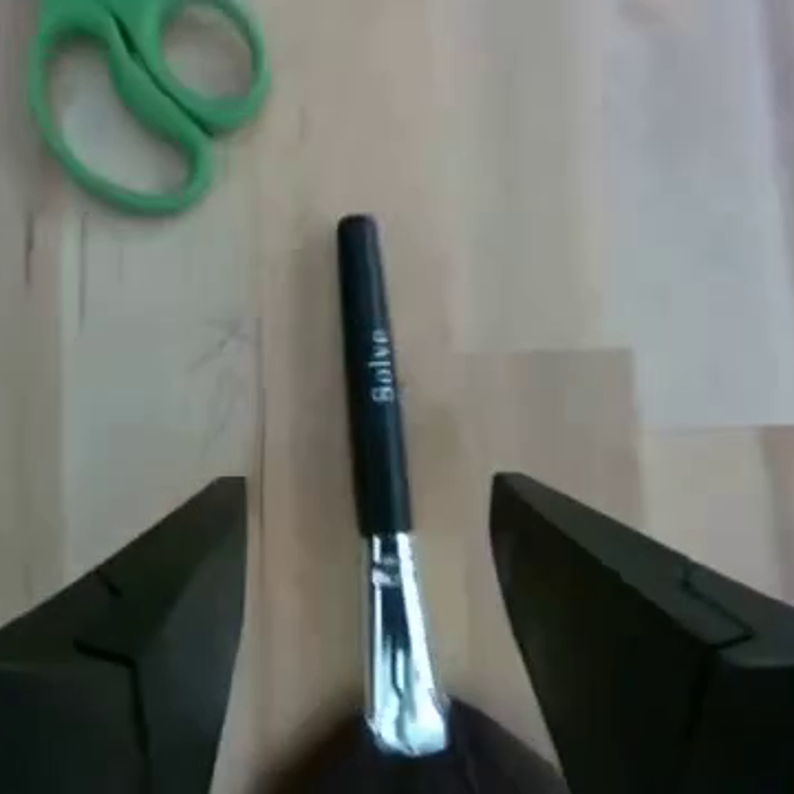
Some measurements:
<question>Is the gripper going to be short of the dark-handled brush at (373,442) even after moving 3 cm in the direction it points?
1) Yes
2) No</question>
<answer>1</answer>
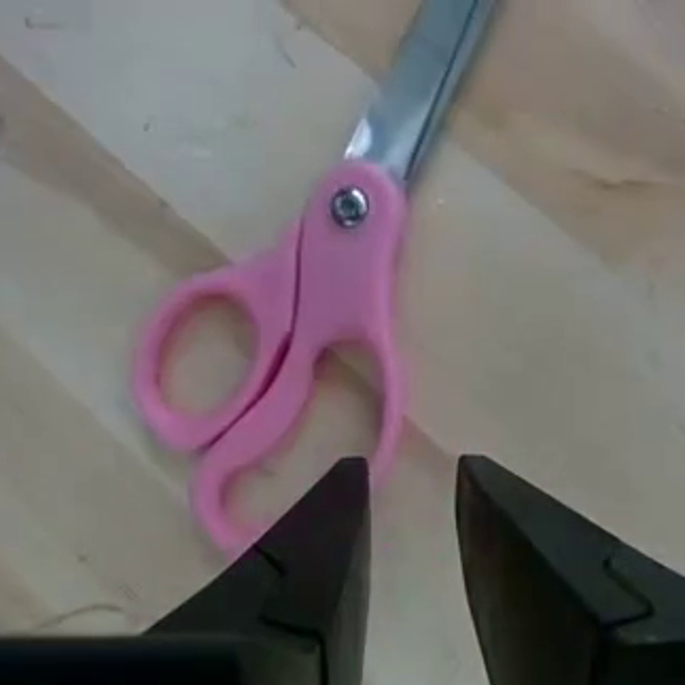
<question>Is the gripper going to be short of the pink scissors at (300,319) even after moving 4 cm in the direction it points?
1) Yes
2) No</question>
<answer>2</answer>
